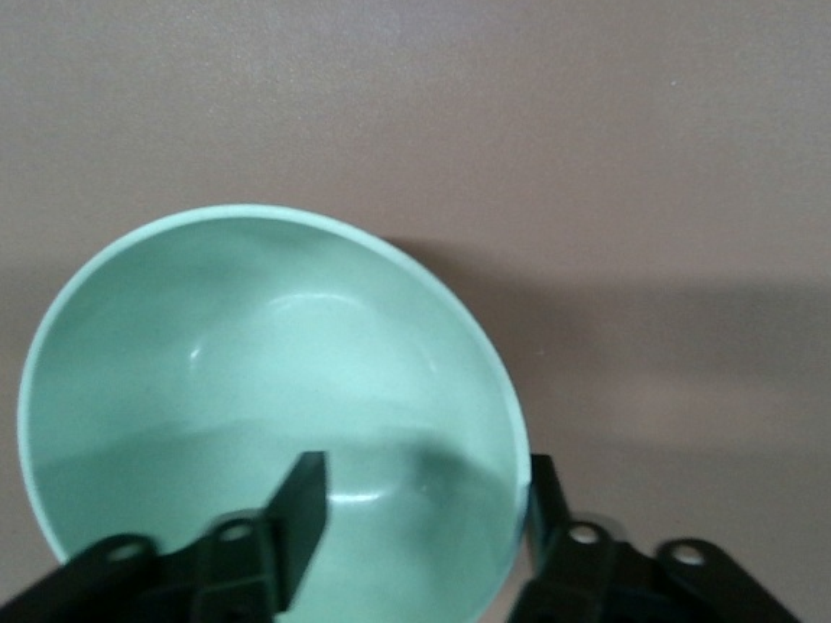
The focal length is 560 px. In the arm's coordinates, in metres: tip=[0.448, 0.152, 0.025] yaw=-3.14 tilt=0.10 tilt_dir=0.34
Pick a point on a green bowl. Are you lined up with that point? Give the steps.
Green bowl: pixel (233, 340)
Going straight down, the gripper lands at: (438, 452)
Gap right in the picture ~ -0.068 m
Gap up in the picture ~ 0.036 m
Picture right, in the arm's axes = (cos(yaw), sin(yaw)) = (cos(-3.14), sin(-3.14)) = (-1.000, -0.002)
Picture up, in the arm's axes = (-sin(yaw), cos(yaw)) = (0.002, -1.000)
Move = gap right * picture right + gap up * picture up = -0.068 * (-1.000, -0.002) + 0.036 * (0.002, -1.000) = (0.068, -0.036) m
New position = tip + move = (0.448, 0.152) + (0.068, -0.036) = (0.516, 0.116) m
Length of the move = sqrt(0.068**2 + (-0.036)**2) = 0.077 m
Lined up (within 0.02 m)? 0.077 >= 0.02, so no
